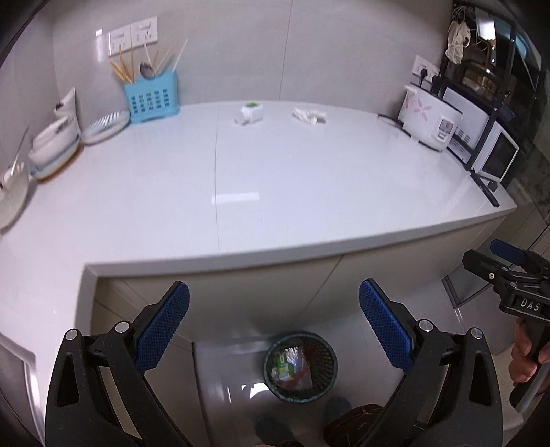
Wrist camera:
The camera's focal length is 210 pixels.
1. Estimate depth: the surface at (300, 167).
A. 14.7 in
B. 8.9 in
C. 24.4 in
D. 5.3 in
A. 14.7 in
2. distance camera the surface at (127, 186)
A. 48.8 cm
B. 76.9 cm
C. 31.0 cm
C. 31.0 cm
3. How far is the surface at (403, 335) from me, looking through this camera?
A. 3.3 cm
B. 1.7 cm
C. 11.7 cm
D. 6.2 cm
D. 6.2 cm
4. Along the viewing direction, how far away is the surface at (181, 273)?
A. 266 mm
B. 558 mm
A. 266 mm
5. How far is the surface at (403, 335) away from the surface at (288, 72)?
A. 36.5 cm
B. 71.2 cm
B. 71.2 cm
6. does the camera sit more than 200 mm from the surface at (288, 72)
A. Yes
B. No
A. Yes
